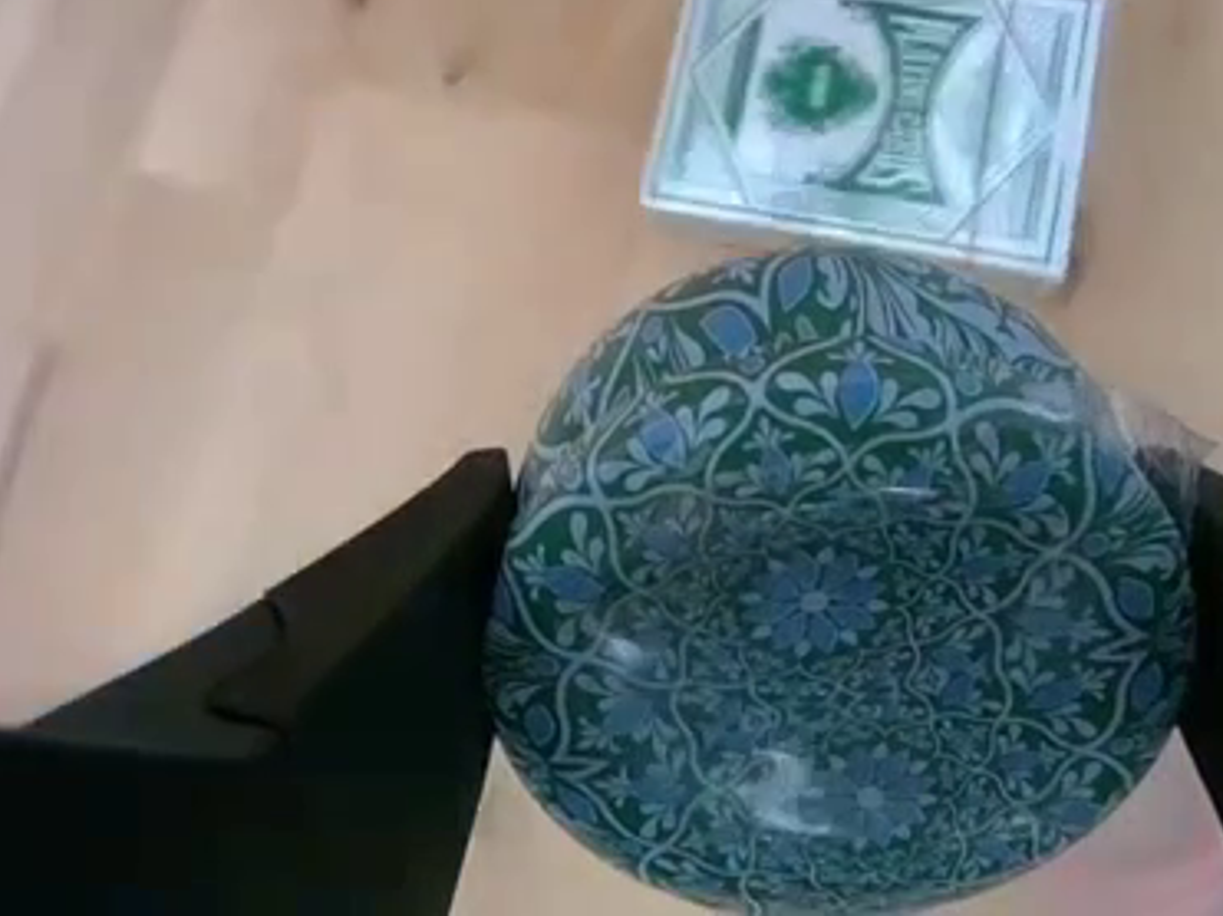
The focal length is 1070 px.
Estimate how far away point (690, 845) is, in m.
0.092
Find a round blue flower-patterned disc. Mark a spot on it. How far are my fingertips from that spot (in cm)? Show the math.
Where the fingertips would meet: at (826, 518), depth ≈ 11.0 cm
Round blue flower-patterned disc: at (838, 591), depth ≈ 8.6 cm
Forward = object depth − fingertip depth = 8.6 − 11.0 = -2.4 cm
Right of the fingertips ≈ -0.1 cm
Down from the fingertips ≈ 0.2 cm
Total distance = √(forward² + right² + down²) = √((-2.4)² + (-0.1)² + 0.2²) = 2.4 cm
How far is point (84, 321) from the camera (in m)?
0.257
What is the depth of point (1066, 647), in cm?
8.7
